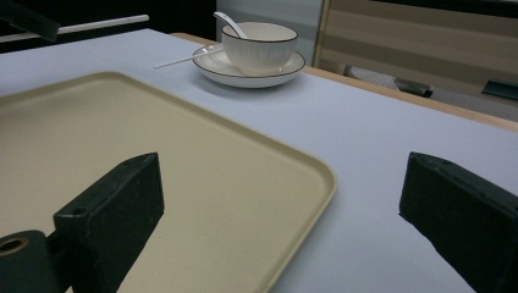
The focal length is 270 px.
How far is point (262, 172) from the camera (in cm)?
24.5
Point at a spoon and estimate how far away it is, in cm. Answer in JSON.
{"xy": [221, 16], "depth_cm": 42.1}
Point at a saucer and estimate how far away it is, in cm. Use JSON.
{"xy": [251, 81], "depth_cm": 36.3}
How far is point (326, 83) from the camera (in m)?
0.43
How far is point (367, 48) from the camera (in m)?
1.31
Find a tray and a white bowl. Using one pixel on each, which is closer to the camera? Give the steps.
Tray: pixel (248, 189), depth ≈ 22.8 cm
White bowl: pixel (259, 54), depth ≈ 36.7 cm
Comparison: 22.8 < 36.7
Closer to the camera: tray
